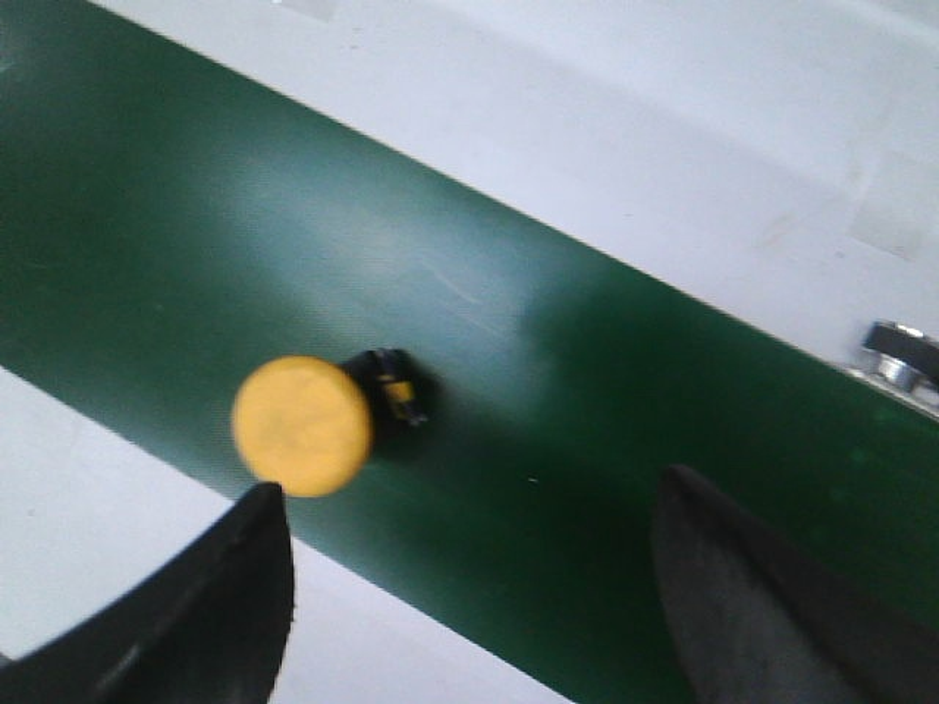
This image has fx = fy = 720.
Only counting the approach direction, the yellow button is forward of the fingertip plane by 3.1 inches.
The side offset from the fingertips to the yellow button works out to 1.9 inches to the left.
